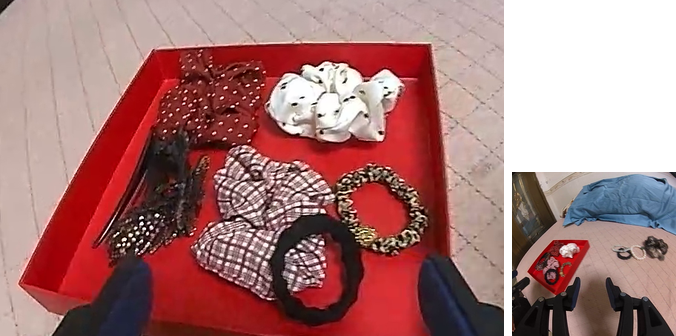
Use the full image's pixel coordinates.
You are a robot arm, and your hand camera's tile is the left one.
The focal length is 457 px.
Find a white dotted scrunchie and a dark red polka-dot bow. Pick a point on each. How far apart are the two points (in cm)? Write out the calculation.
White dotted scrunchie: pixel (337, 105), depth: about 28.9 cm
Dark red polka-dot bow: pixel (211, 105), depth: about 32.7 cm
Offset in the image plane: about 8.7 cm
Depth offset = 32.7 - 28.9 = 3.8 cm
Distance = sqrt(offset in the image plane^2 + depth offset^2) = sqrt(8.7^2 + 3.8^2) = 9.5 cm
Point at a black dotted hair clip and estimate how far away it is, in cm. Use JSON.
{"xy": [159, 209], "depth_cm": 25.6}
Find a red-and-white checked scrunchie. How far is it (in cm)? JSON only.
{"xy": [256, 216], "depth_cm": 24.7}
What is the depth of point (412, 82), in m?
0.35
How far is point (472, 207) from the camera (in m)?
0.27
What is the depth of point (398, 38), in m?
0.40
